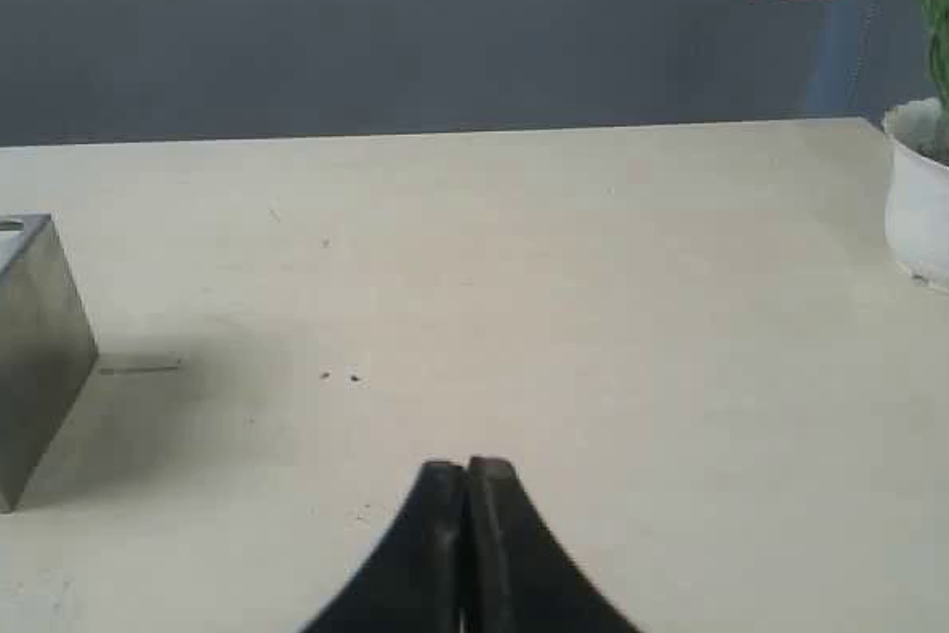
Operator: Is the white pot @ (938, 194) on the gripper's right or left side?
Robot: I'd say right.
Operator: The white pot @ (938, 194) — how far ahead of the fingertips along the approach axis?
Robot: Looks like 0.331 m.
